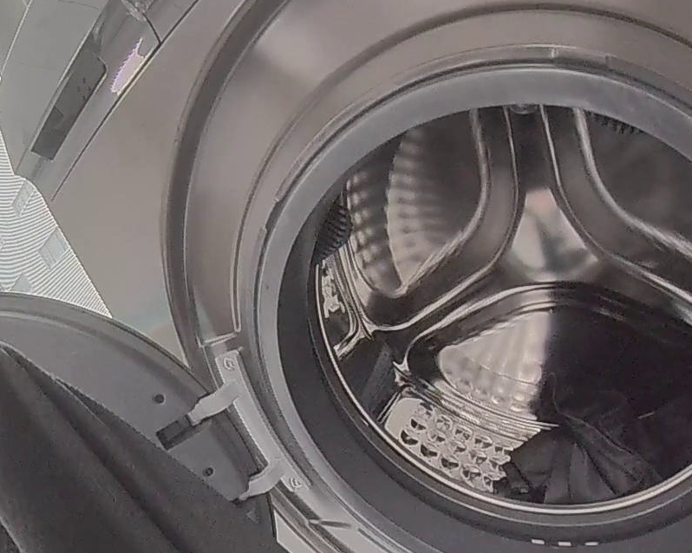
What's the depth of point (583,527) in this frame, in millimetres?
303 millimetres from the camera.
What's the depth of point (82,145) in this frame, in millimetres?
288 millimetres from the camera.
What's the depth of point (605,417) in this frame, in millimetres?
396 millimetres from the camera.
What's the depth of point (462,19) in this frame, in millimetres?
185 millimetres from the camera.
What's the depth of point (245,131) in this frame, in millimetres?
249 millimetres from the camera.
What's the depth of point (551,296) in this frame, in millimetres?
490 millimetres from the camera.
